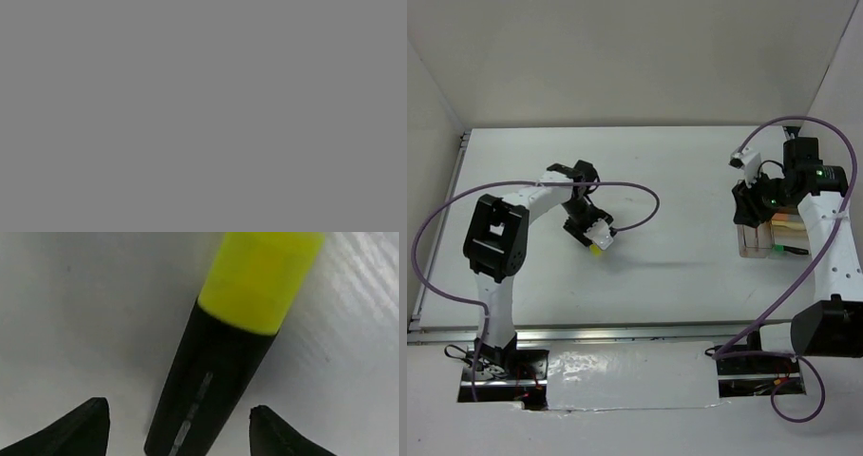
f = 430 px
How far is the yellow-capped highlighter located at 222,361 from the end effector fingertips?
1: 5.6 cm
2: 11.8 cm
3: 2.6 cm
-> 3
